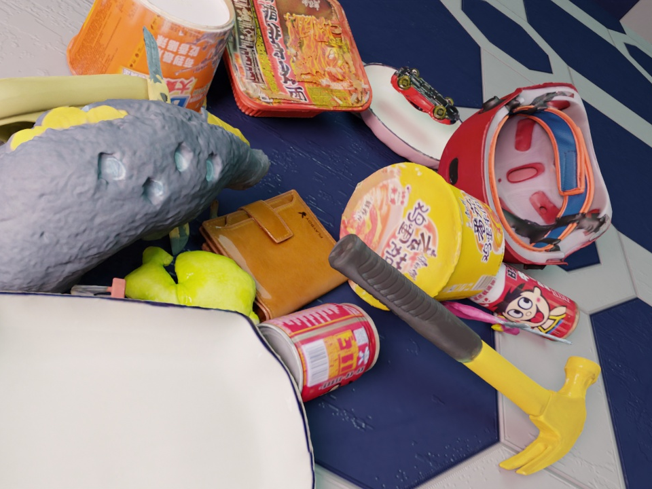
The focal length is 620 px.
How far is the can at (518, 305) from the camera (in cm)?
69.7
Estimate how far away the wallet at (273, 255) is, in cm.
56.9
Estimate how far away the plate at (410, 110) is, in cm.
85.4
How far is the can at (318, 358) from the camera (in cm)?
48.7
